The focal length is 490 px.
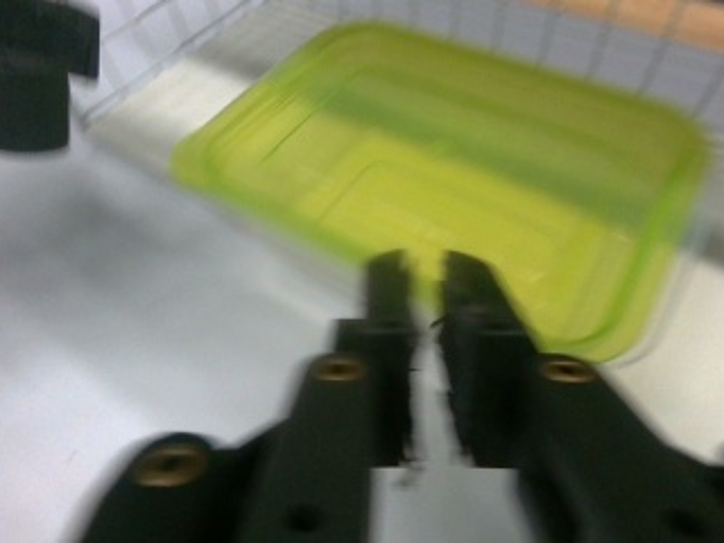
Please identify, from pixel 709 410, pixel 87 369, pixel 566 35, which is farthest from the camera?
pixel 566 35

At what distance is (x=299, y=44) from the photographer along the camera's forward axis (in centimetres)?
30.4

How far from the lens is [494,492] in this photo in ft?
0.53

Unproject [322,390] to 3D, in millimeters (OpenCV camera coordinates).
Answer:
(-5, 16, 66)

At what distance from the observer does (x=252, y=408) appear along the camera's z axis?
7.32 inches

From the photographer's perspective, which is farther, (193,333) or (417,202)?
(193,333)

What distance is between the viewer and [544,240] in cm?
16.7

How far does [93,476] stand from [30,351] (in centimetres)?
6.8

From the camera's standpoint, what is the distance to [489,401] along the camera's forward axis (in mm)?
75

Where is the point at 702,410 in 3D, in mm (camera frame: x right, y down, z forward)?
(110, 45, 155)

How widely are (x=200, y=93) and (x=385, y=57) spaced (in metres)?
0.12

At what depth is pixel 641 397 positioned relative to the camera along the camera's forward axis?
159 mm

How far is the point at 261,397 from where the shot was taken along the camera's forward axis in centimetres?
18.8

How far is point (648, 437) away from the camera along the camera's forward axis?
55 millimetres

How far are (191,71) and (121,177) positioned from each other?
8.0cm

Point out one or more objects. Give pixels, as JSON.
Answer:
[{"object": "container", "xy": [462, 145]}]

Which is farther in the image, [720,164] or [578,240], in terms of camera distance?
[720,164]

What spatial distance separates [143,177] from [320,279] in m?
0.12
